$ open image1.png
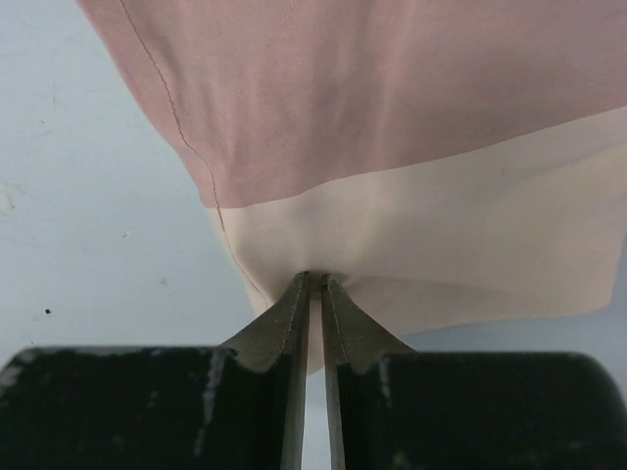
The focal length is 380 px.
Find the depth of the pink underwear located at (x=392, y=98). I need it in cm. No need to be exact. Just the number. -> 12
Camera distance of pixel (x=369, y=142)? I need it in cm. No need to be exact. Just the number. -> 13
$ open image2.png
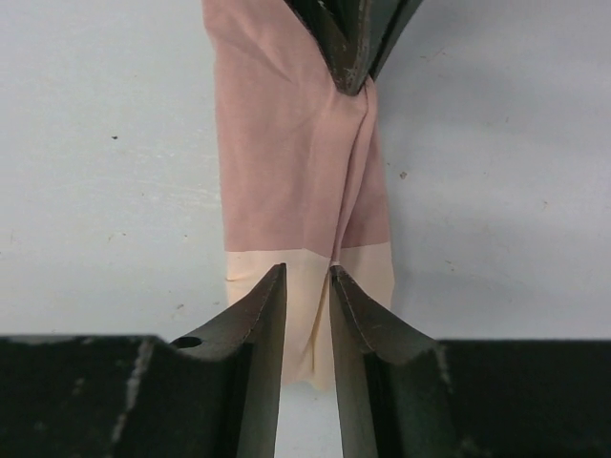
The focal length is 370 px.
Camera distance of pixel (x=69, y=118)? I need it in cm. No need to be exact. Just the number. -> 20
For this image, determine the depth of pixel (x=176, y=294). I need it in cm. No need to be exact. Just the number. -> 21
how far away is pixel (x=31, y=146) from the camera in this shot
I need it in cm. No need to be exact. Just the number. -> 20
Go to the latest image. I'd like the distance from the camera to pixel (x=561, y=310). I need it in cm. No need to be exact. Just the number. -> 23
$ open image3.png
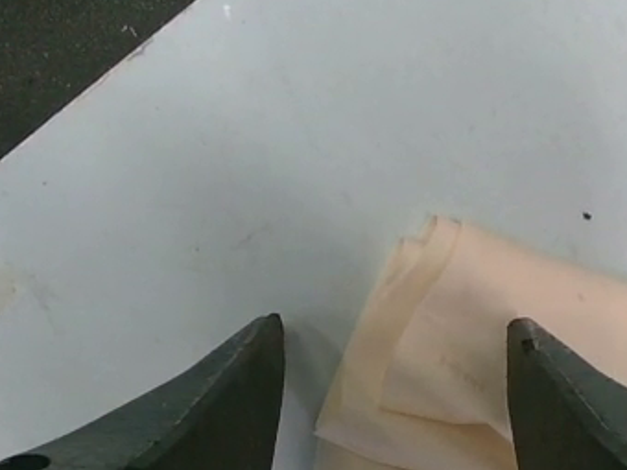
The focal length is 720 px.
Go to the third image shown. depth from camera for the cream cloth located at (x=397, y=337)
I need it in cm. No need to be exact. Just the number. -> 15
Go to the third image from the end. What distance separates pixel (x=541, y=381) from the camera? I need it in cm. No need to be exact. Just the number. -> 3
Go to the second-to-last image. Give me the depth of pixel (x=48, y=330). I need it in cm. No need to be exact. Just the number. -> 21
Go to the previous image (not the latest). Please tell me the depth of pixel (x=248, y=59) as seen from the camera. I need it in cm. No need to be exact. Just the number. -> 18
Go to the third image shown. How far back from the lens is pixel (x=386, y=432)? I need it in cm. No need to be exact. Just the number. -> 15
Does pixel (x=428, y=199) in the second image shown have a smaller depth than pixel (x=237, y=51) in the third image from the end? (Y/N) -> N
